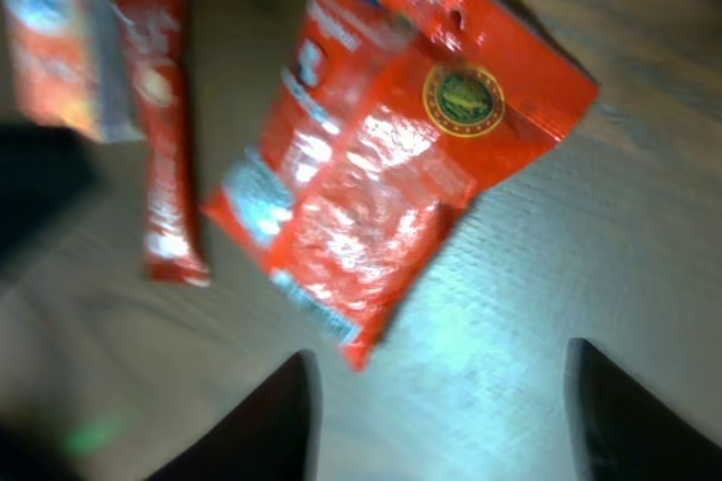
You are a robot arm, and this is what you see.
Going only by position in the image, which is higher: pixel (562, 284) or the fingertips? Pixel (562, 284).
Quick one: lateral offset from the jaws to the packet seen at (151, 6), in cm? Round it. 13 centimeters to the left.
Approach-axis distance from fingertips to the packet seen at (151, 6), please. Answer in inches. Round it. ~7 inches.
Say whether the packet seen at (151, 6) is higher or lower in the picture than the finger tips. Higher.
